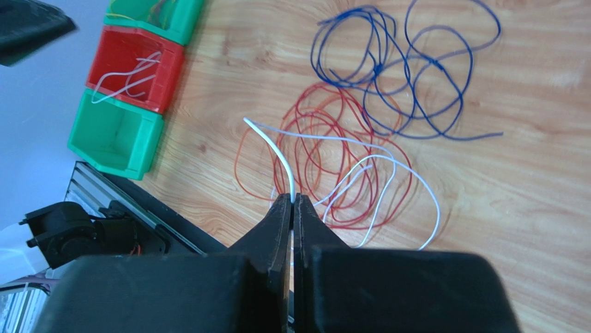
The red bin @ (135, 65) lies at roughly 0.606 m from the camera.
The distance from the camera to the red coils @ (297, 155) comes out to 0.381 m.
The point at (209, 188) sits 0.459 m from the camera.
